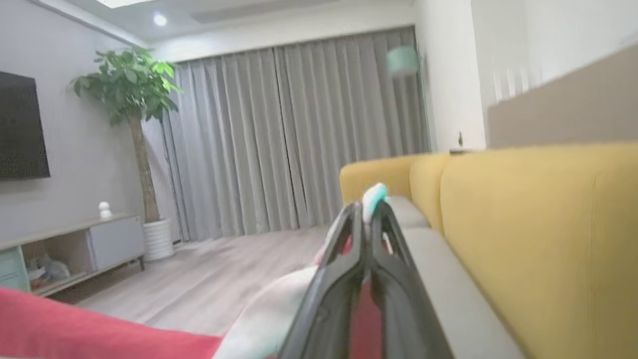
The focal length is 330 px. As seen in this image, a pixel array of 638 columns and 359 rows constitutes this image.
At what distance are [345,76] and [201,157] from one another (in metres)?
1.809

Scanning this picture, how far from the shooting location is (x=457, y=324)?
2.095ft

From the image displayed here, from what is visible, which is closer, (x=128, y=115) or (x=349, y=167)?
(x=349, y=167)

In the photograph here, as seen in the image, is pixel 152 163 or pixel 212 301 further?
pixel 152 163

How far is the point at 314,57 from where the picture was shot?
361.8 cm

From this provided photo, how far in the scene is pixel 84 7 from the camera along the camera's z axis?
3.052 m

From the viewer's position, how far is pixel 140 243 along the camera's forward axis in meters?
2.877

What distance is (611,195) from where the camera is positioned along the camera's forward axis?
1.386ft

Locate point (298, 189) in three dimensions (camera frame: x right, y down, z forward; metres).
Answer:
(-0.218, 0.114, 3.723)

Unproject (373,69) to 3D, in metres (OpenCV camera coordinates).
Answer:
(0.580, -1.172, 3.520)

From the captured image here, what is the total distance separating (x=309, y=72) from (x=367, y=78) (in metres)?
0.626

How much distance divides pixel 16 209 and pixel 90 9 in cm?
182.4

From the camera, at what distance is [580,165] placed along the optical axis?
48.8cm

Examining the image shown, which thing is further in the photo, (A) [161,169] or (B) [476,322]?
(A) [161,169]

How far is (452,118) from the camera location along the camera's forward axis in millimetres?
2273

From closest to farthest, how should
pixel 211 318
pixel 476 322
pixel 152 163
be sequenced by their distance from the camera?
pixel 476 322, pixel 211 318, pixel 152 163

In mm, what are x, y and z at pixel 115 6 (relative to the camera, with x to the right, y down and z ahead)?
(-1740, -1493, 3091)

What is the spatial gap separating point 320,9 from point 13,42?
2481 millimetres

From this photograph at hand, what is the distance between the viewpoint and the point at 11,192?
2342 mm

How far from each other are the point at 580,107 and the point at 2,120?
9.970ft

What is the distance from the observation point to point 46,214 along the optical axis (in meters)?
2.547

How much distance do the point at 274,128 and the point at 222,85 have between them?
0.734 metres

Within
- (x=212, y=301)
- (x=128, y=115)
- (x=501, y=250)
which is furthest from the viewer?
(x=128, y=115)
